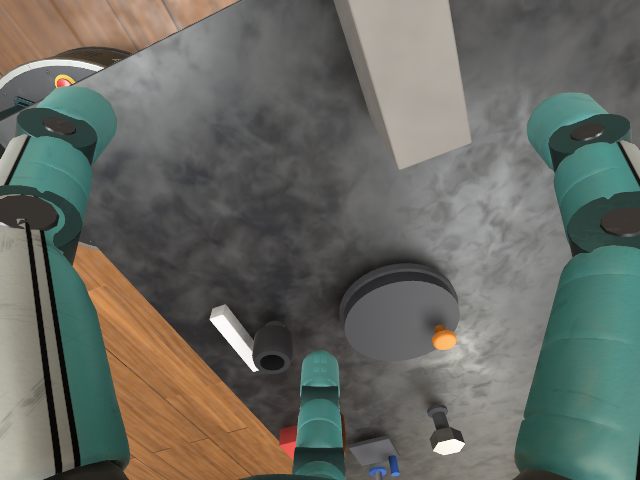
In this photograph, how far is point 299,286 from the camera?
547 millimetres

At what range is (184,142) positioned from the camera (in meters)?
0.417

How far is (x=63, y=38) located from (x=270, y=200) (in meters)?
0.960

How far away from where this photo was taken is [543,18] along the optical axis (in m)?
0.362

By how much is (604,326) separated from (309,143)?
15.45 inches

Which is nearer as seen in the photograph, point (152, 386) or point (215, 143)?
point (215, 143)

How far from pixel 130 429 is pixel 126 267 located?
6.724 feet

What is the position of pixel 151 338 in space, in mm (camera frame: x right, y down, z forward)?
(-768, 449, 1667)

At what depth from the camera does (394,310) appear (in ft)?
1.720

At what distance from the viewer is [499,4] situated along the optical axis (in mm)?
354

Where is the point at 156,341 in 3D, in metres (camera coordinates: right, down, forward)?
(-0.751, 0.466, 1.680)

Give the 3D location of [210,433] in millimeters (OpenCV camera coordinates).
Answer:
(-641, 1133, 2143)

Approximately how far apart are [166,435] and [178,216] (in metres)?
2.157

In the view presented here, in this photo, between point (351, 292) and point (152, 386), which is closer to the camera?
point (351, 292)

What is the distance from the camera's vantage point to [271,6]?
34.7 cm

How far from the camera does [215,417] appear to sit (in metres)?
2.051

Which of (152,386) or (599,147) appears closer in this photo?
(599,147)

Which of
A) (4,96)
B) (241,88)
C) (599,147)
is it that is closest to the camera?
(599,147)

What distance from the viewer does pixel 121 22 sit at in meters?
0.975

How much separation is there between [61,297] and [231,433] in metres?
2.424

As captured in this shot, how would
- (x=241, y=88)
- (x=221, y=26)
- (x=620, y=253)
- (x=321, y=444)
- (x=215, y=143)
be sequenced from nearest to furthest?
(x=620, y=253) → (x=321, y=444) → (x=221, y=26) → (x=241, y=88) → (x=215, y=143)

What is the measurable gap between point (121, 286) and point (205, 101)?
4.378ft

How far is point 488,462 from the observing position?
894 mm
